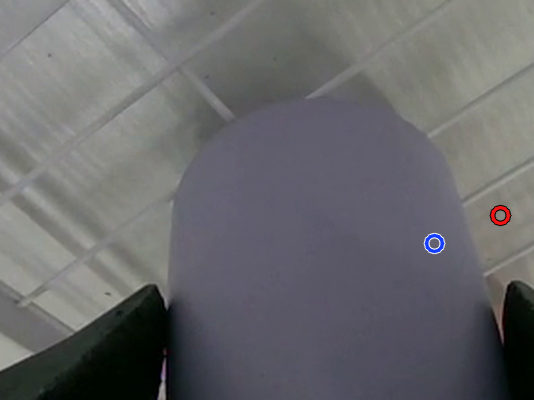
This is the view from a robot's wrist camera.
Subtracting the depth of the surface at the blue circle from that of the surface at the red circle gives 83 mm.
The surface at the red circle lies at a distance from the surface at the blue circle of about 94 mm.
